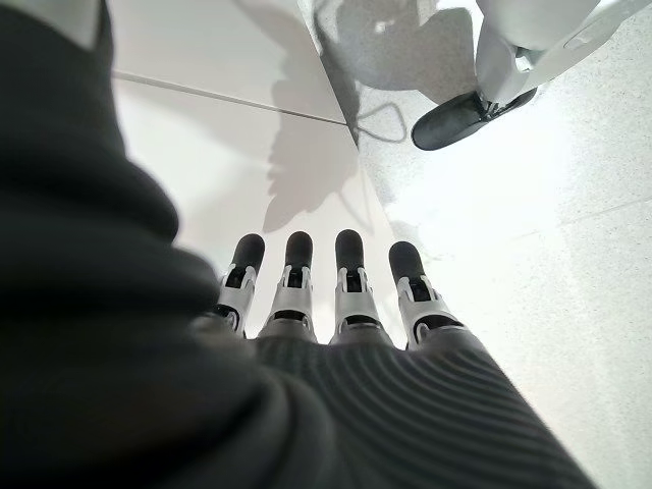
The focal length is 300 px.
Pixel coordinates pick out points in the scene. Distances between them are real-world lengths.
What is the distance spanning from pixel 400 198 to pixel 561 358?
14.67 inches

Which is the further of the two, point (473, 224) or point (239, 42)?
point (473, 224)

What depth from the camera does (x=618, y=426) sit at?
0.492m

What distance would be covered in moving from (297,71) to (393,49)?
227 millimetres

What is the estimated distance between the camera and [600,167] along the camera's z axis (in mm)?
421

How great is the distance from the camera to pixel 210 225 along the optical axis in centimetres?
14.9

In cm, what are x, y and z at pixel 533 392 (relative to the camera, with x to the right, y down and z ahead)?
(40.3, 25.1, 52.6)

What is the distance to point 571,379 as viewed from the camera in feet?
1.645

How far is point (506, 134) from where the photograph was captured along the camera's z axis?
0.449 meters

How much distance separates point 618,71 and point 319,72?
395 millimetres

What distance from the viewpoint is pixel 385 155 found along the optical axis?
51.5 cm

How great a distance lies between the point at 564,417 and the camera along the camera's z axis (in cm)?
51.8

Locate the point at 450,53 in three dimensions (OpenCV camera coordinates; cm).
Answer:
(22.1, -28.9, 44.8)

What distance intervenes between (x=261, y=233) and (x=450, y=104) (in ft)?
1.381

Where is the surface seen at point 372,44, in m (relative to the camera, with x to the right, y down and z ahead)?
(0.112, -0.322, 0.478)

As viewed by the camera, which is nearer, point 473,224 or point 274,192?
point 274,192

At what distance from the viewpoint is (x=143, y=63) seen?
142 millimetres

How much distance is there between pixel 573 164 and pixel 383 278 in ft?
1.080

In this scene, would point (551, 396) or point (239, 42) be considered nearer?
point (239, 42)

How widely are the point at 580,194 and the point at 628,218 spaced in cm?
7.2

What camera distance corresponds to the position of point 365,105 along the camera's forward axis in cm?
50.5
